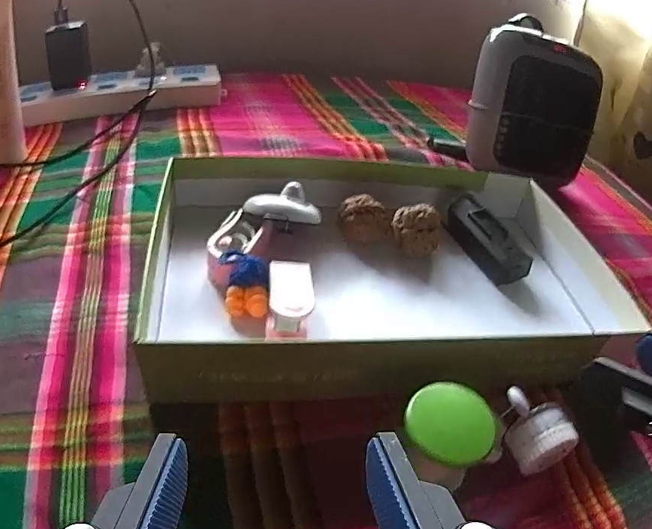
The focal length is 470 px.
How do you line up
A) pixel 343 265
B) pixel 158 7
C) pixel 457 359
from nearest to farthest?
1. pixel 457 359
2. pixel 343 265
3. pixel 158 7

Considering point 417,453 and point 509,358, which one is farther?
point 509,358

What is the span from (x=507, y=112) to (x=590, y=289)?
6.41 inches

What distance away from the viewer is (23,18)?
0.452 m

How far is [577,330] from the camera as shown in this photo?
238 millimetres

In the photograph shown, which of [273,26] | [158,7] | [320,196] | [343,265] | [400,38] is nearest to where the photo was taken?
[343,265]

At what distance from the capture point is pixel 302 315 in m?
0.178

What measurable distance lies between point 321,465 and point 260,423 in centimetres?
2.8

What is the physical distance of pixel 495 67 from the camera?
32.5 cm

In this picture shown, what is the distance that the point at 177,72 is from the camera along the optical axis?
435 millimetres

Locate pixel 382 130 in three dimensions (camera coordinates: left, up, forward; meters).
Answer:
(-0.055, 0.128, 0.429)

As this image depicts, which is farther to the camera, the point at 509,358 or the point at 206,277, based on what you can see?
the point at 206,277

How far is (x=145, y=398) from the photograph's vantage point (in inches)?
6.53

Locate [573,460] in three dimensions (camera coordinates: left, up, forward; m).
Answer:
(-0.112, -0.081, 0.171)

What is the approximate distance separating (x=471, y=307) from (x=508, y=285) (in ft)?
0.125

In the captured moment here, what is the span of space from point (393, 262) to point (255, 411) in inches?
4.86

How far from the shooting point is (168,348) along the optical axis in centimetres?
14.6

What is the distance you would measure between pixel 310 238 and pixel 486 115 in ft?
0.636

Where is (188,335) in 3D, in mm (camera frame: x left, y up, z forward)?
(59, -30, 193)

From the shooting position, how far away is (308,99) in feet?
1.571

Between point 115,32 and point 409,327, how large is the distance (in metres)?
0.544

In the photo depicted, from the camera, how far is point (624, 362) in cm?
20.6
